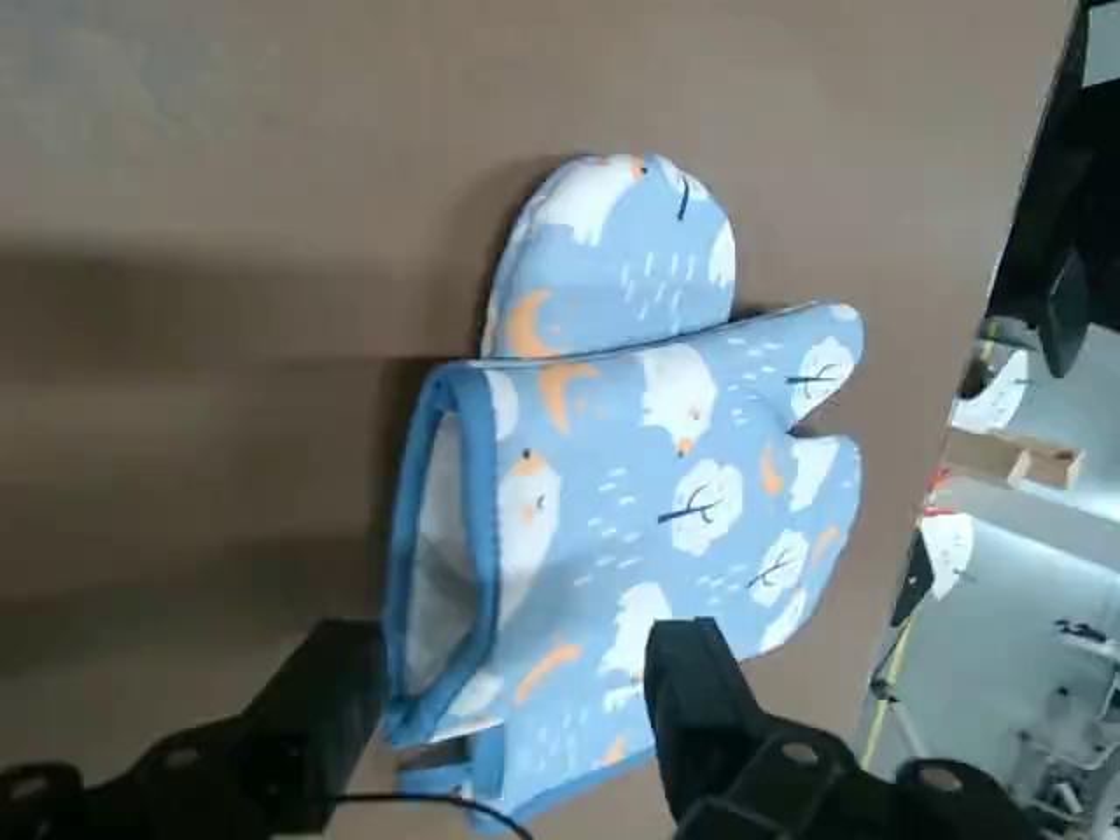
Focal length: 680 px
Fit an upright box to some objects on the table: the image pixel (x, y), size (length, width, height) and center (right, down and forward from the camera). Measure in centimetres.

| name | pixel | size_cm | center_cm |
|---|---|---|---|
| blue oven mitt | [550, 513] | [24.0, 19.6, 4.8] | [4.6, 5.8, 27.5] |

